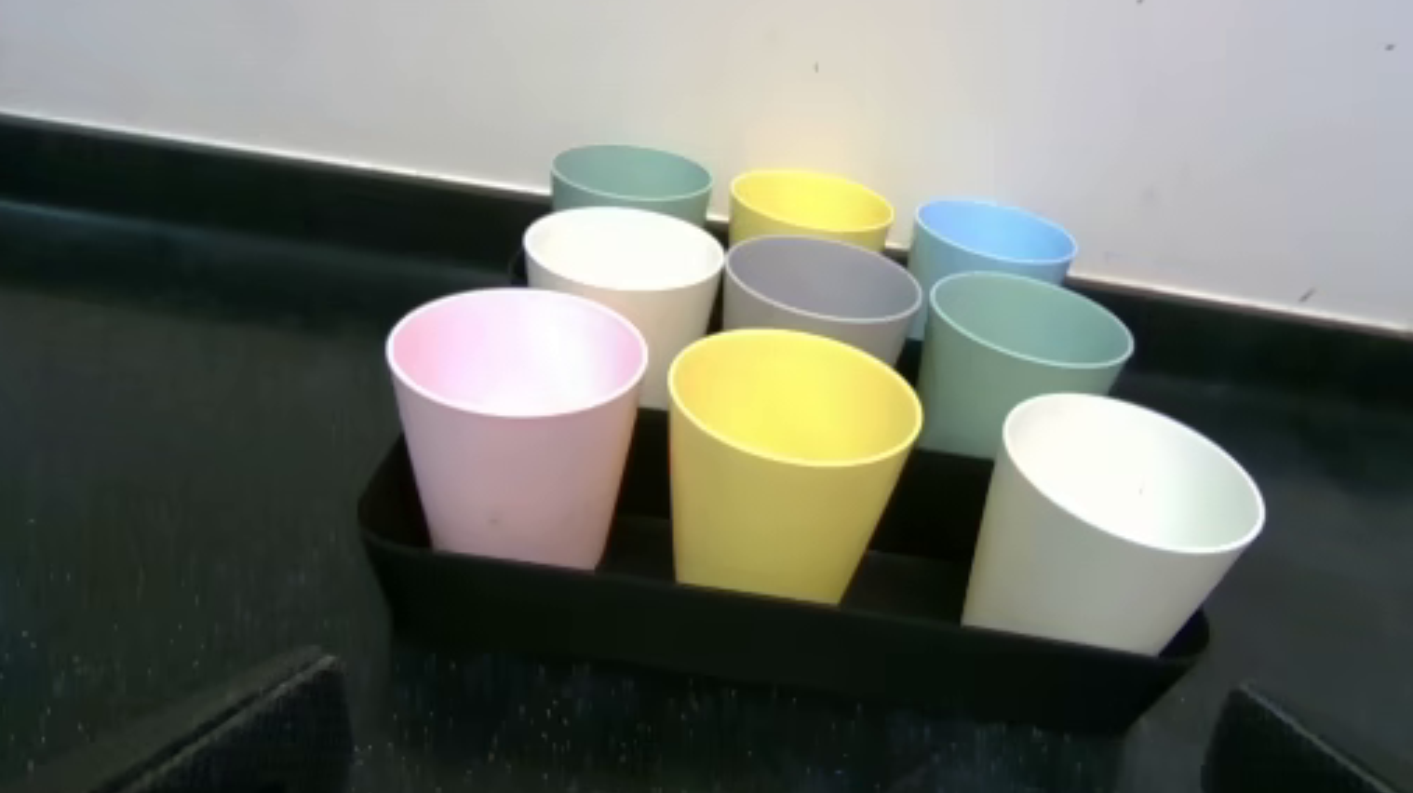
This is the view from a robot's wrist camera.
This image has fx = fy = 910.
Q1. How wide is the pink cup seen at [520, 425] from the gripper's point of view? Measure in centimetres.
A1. 7 cm

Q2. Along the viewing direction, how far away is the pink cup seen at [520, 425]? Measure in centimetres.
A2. 24 cm

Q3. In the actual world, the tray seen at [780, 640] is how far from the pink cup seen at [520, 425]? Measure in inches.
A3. 4 in

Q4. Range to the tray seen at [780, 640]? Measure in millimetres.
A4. 272 mm

